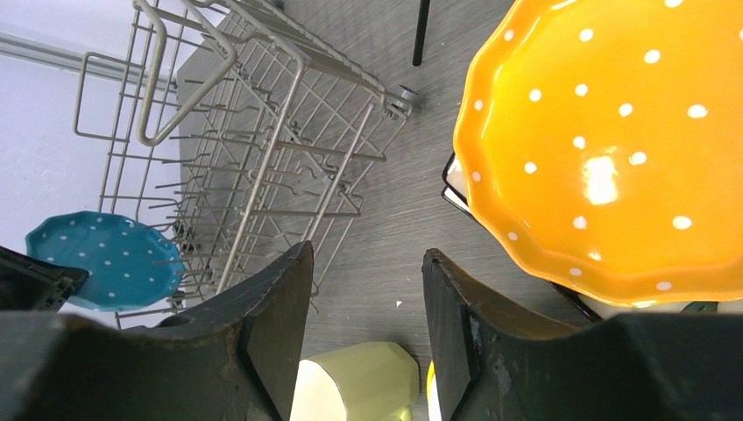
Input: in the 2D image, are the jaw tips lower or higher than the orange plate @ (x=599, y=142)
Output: lower
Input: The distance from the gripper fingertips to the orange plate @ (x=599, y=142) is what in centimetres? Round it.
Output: 16
